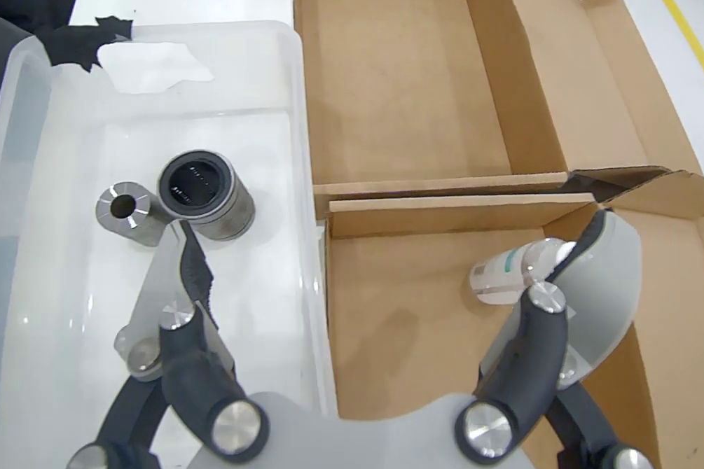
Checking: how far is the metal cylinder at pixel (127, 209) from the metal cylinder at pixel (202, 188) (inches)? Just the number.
2.1
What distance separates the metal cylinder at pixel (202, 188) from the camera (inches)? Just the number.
10.2
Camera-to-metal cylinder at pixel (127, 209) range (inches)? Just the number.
9.6
